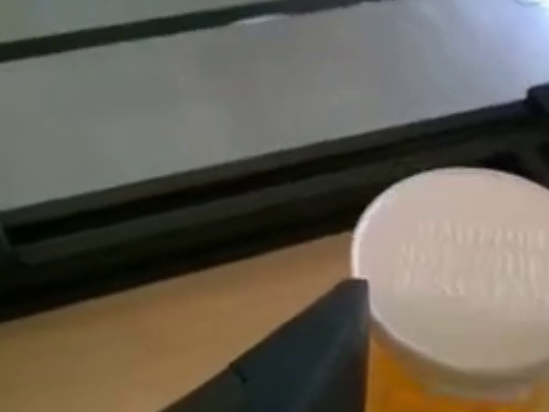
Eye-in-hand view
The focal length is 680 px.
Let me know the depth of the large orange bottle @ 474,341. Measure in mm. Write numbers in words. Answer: ninety-eight millimetres
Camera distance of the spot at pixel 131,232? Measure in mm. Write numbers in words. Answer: one hundred eighty-three millimetres
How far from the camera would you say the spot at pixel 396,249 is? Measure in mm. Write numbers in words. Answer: one hundred eleven millimetres
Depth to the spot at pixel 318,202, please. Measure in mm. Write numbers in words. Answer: one hundred ninety-one millimetres
